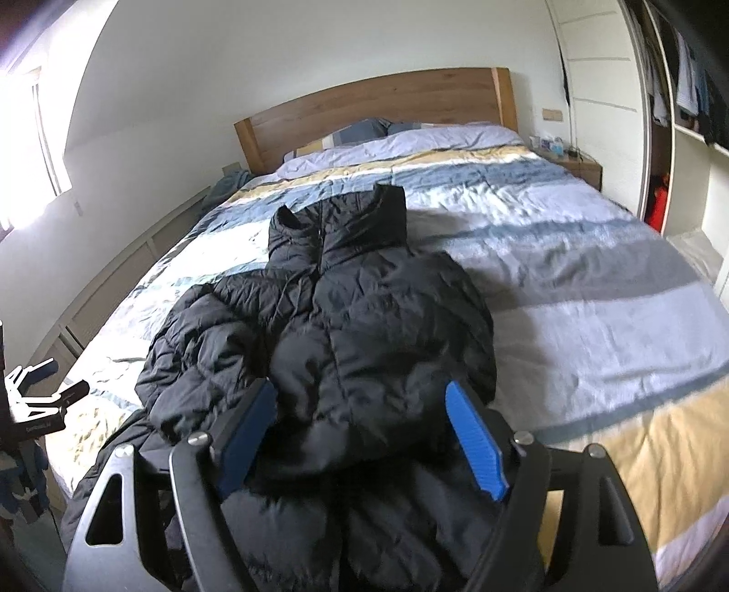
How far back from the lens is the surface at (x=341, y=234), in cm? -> I'd estimate 48.8 cm.
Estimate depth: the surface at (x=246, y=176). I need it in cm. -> Its depth is about 159.6 cm.
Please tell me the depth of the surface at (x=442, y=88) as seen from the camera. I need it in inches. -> Looks like 48.9 in.
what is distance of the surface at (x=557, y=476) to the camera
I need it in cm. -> The depth is 5.5 cm.
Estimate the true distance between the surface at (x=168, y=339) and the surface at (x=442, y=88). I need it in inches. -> About 70.7 in.
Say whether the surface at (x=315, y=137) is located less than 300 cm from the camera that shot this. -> Yes.
